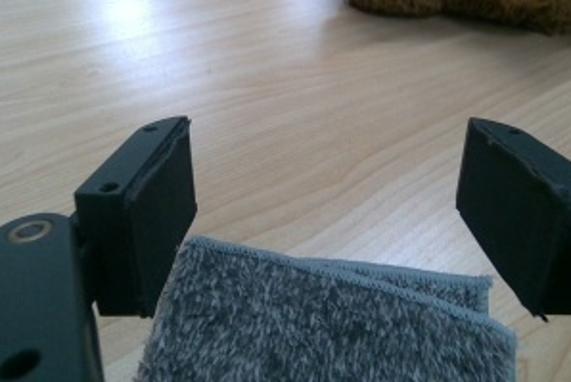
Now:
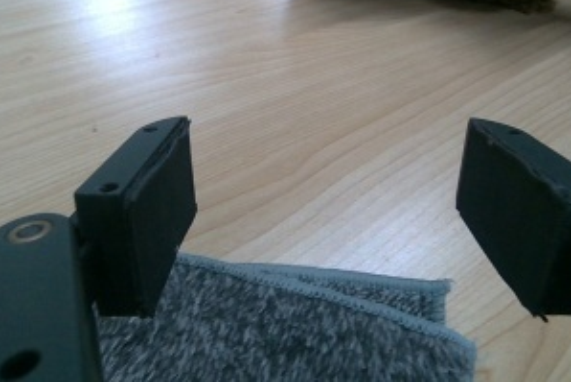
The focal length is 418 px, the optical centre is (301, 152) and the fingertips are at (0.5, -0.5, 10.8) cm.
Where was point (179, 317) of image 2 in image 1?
[253, 302]
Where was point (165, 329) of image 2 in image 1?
[241, 312]
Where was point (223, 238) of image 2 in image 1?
[282, 237]
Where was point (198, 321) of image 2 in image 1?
[270, 306]
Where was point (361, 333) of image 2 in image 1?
[414, 320]
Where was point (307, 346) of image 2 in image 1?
[367, 330]
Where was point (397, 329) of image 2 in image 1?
[446, 317]
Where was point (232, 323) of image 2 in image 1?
[299, 309]
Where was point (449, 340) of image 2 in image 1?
[493, 328]
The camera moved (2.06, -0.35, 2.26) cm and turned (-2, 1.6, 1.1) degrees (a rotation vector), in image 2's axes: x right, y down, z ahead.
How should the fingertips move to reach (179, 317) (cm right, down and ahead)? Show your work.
In image 1: (253, 302)
Lens distortion: small
Corrected for the turn = (253, 302) rotated by (2, -1.6, -1.1) degrees = (245, 287)
Shift in x = 245 - 179 = 66 px
Pixels from centre = 245 - 301 = -56 px
Depth = (focal length * move right - pixels from centre * move ahead) / shift = (418 * 2.06 - (-56) * 2.26) / 66 = (861.08 - (-126.56)) / 66 = 987.64 / 66 = 15.0 cm
Right of the camera = (x - centre x) * depth / focal length = (179 - 301) * 15.0 / 418 = -4.4 cm
Down from the camera = (y - centre y) * depth / focal length = (317 - 152) * 15.0 / 418 = 5.9 cm
From the fingertips = (right, down, depth) - fingertips = (-4.4, 5.9, 15.0) - (0.5, -0.5, 10.8) = (-4.9, 6.4, 4.2) cm
Would the fingertips close on that exact spot? no
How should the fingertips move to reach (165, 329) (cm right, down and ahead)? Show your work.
In image 1: (241, 312)
Lens distortion: small
Corrected for the turn = (241, 312) rotated by (2, -1.6, -1.1) degrees = (233, 297)
Shift in x = 233 - 165 = 68 px
Pixels from centre = 233 - 301 = -68 px
Depth = (focal length * move right - pixels from centre * move ahead) / shift = (418 * 2.06 - (-68) * 2.26) / 68 = (861.08 - (-153.68)) / 68 = 1014.76 / 68 = 14.9 cm
Right of the camera = (x - centre x) * depth / focal length = (165 - 301) * 14.9 / 418 = -4.8 cm
Down from the camera = (y - centre y) * depth / focal length = (329 - 152) * 14.9 / 418 = 6.3 cm
From the fingertips = (right, down, depth) - fingertips = (-4.8, 6.3, 14.9) - (0.5, -0.5, 10.8) = (-5.3, 6.8, 4.1) cm
Would the fingertips close on that exact spot? no
